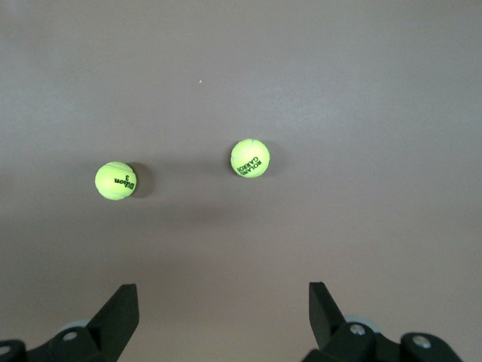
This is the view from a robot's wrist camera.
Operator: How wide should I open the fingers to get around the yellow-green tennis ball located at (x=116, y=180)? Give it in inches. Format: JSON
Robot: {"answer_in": 2.6}
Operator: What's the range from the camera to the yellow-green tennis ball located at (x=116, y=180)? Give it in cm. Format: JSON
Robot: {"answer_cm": 49.7}
